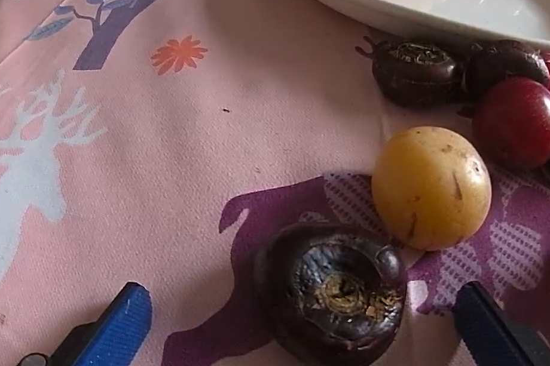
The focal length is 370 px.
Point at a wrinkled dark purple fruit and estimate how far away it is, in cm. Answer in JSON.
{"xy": [331, 287], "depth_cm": 9.7}
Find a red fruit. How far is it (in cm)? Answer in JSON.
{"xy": [517, 125], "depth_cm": 12.3}
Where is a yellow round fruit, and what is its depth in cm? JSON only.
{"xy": [431, 179], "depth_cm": 10.4}
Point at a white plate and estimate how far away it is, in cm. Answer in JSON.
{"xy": [527, 1], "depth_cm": 23.6}
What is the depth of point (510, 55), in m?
0.134
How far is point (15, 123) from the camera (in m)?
0.157
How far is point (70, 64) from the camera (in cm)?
18.9
